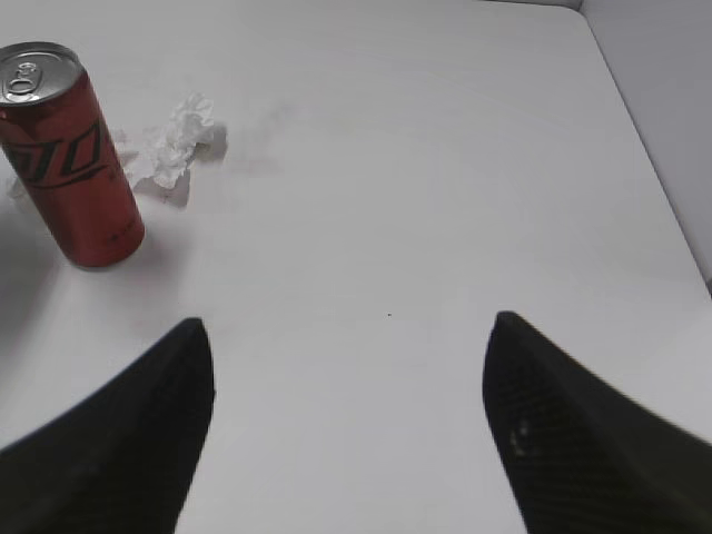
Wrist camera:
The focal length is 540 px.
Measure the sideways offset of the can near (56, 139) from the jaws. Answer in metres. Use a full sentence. The off-center distance of the can near (56, 139) from the gripper centerline is 0.153 metres to the left.
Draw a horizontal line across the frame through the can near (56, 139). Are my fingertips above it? No.
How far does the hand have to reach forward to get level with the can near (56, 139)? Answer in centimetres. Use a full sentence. In the pointing direction, the distance still to close between the jaws and the can near (56, 139) is 19.2 centimetres.
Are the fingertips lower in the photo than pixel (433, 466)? No.
